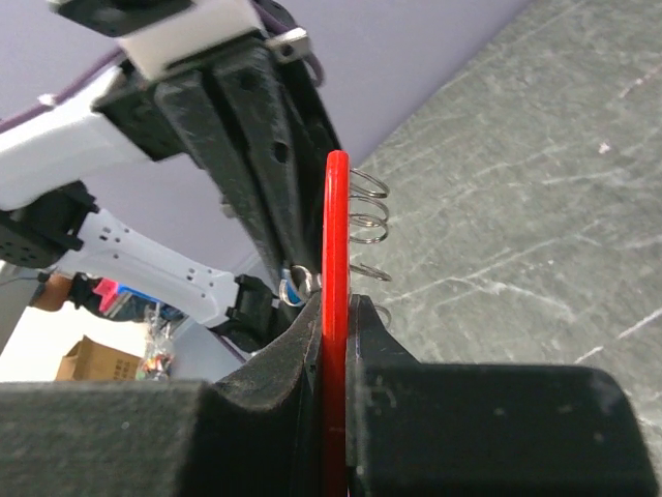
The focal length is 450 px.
At what distance from the camera does point 152,264 appear? Round it. -> ~21 inches
How far is point 87,231 from me, looking through this camera? Round it. -> ~19 inches
What's the depth of point 458,214 in this frame? Round it. -> ~22 inches
